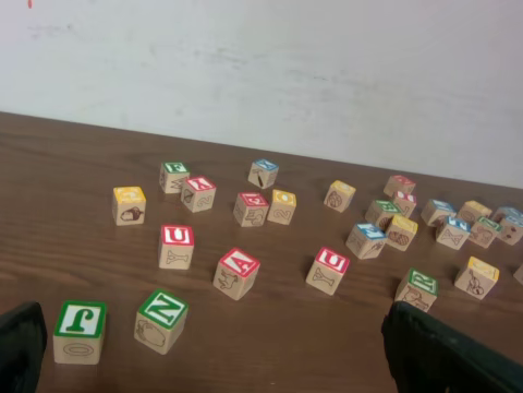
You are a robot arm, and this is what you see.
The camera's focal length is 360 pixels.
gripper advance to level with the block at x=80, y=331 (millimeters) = 100
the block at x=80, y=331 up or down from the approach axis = down
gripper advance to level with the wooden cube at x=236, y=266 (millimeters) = 188
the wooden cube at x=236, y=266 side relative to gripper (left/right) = right
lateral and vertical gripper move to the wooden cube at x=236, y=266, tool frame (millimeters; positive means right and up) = [23, -124]
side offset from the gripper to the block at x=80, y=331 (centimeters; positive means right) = -8.7
